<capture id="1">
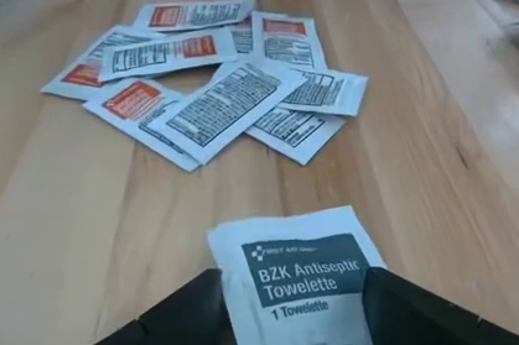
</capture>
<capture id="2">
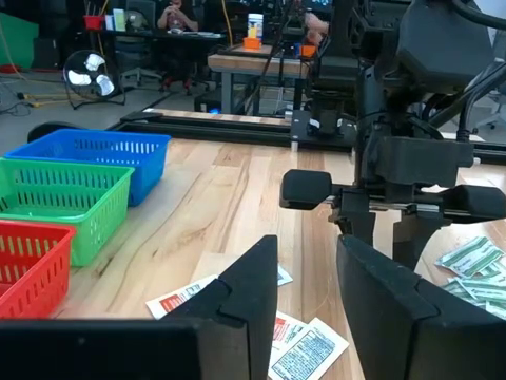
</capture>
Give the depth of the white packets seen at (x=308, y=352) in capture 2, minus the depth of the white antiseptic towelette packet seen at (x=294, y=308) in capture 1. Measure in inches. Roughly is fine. 5 inches
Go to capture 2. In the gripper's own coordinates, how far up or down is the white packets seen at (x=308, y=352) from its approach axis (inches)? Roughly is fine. down 5 inches
